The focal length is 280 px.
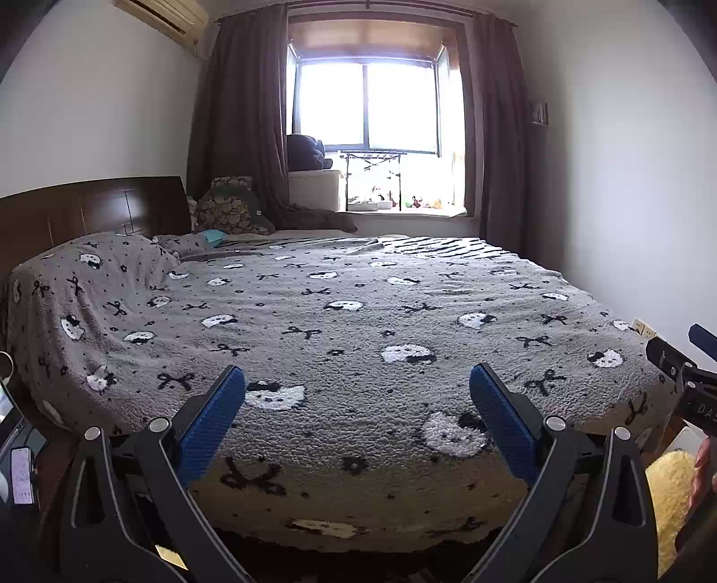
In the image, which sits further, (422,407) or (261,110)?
(261,110)

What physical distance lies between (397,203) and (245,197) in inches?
44.39

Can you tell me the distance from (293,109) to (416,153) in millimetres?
1287

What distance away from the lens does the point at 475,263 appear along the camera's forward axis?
0.98 m

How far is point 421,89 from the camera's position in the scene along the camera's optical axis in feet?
7.27

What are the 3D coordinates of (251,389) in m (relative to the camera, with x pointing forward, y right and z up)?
(0.372, -0.162, -0.151)

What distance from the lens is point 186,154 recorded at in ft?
5.07

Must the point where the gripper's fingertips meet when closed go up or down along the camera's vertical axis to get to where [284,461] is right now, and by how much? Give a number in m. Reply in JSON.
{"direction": "down", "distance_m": 0.166}

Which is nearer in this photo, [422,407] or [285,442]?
[285,442]

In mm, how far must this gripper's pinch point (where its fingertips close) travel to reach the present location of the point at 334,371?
309

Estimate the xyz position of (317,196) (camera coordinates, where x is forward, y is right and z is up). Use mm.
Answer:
(1877, -294, 653)

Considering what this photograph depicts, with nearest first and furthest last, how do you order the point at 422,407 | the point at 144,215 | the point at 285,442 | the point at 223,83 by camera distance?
the point at 285,442 → the point at 422,407 → the point at 144,215 → the point at 223,83

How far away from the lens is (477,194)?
184.6 cm

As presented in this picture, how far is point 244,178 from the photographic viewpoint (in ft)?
5.58

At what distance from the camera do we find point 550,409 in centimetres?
29.6

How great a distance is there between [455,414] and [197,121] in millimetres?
2266

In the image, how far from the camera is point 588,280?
4.138 feet

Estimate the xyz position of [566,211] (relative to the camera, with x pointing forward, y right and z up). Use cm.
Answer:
(141.3, 139.0, 51.9)

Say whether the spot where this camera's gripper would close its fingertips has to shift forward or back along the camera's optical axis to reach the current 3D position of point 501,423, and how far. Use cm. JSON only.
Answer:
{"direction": "back", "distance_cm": 4.9}

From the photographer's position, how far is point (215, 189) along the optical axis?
164.0cm

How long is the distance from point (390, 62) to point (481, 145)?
145.9 centimetres

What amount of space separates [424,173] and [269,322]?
7.694ft

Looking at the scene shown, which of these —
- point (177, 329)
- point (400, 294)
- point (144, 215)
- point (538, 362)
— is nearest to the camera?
point (538, 362)

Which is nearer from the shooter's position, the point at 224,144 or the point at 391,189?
the point at 224,144

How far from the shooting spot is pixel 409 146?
2403 mm

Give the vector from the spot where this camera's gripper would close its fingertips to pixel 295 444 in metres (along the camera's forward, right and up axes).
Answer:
(0.157, -0.076, -0.152)

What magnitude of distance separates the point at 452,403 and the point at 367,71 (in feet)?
9.66
